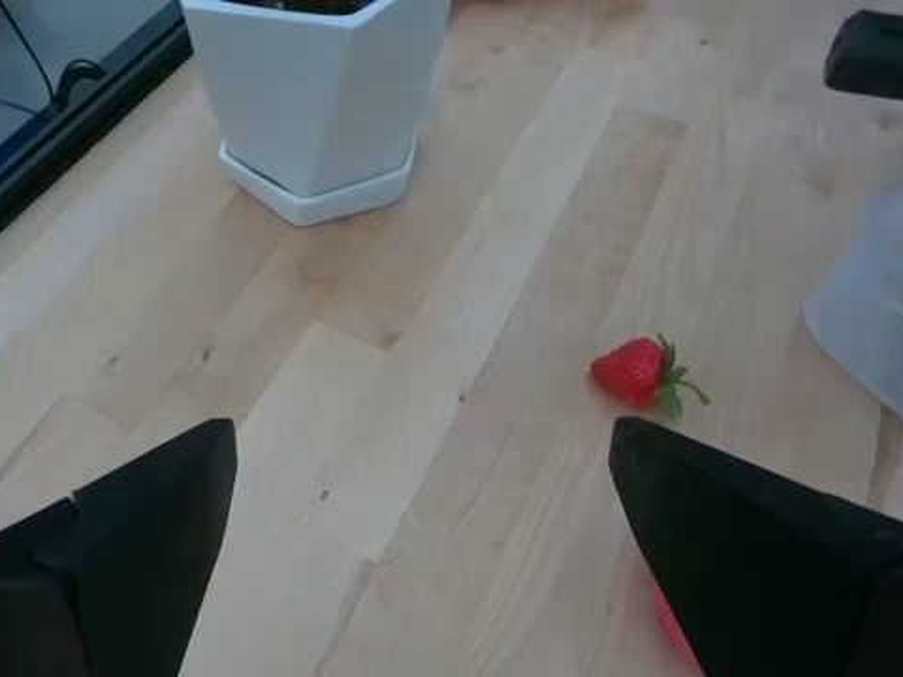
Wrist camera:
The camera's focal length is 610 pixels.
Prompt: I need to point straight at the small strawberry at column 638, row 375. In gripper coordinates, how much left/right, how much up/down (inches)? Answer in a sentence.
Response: The alignment correction needed for the small strawberry at column 638, row 375 in gripper coordinates is 4.7 inches right and 2.4 inches down.

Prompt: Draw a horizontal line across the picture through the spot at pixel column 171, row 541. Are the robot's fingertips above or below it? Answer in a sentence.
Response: In the picture, the robot's fingertips are above the spot at pixel column 171, row 541.

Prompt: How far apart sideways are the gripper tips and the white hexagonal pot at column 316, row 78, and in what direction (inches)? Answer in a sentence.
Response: For the fingers to line up with the white hexagonal pot at column 316, row 78, the hand should shift 1.5 inches left.

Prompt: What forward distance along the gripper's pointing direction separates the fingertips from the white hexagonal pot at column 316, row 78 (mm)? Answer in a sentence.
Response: In the gripper's forward direction, the gap from the tips to the white hexagonal pot at column 316, row 78 measures 207 millimetres.

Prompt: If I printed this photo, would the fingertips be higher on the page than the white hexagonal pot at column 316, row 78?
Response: No.

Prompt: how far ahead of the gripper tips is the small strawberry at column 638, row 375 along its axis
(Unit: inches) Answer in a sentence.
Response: To be level with the small strawberry at column 638, row 375, the gripper must still advance 7.0 inches.

